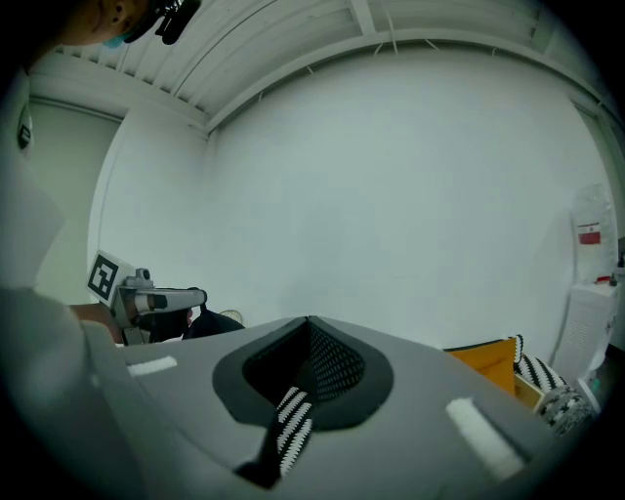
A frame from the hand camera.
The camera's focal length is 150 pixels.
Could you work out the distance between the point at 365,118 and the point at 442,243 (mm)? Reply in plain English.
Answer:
Measured in 3D, the distance from the point at 365,118 to the point at 442,243 is 906mm.
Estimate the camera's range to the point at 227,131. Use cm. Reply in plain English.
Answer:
Seen from the camera, the point at 227,131 lies at a depth of 137.1cm.
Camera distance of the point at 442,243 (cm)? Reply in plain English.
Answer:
The camera is separated from the point at 442,243 by 59.4cm.
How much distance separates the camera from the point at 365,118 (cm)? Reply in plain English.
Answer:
The estimated depth of the point at 365,118 from the camera is 76.7cm.
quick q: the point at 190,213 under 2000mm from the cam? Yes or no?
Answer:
Yes.
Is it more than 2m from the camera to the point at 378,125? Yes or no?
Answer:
No.
